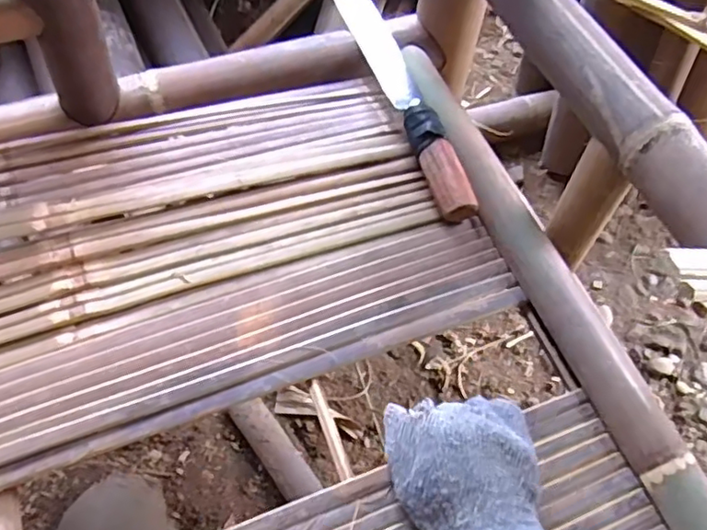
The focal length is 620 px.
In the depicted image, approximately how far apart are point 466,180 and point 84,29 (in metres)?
0.38

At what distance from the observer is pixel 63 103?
24.61 inches

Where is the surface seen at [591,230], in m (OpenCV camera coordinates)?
(0.225, -0.032, 0.588)

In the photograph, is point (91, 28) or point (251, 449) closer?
point (91, 28)

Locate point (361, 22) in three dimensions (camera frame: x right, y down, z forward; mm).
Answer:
(9, -282, 723)

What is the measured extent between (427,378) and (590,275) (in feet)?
1.00

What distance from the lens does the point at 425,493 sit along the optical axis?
1.382 feet

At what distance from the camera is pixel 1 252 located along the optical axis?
533 millimetres

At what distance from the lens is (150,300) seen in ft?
1.72

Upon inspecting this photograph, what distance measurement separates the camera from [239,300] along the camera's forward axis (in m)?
0.53

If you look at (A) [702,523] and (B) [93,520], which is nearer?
(A) [702,523]

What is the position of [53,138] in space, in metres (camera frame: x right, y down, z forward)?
(-0.296, -0.125, 0.606)

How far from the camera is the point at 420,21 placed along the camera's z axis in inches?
28.92

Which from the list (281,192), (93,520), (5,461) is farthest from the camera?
(93,520)

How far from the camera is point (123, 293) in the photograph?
0.52 meters

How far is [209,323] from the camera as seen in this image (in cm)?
51.7

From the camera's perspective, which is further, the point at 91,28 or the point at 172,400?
the point at 91,28

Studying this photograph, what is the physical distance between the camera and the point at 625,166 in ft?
1.62

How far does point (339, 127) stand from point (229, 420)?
0.42 meters

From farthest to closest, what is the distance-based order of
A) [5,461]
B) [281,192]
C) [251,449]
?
[251,449] > [281,192] > [5,461]

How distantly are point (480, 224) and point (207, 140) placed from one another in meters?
0.29

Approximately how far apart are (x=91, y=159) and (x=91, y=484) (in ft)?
1.33

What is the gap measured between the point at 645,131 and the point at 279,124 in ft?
1.19
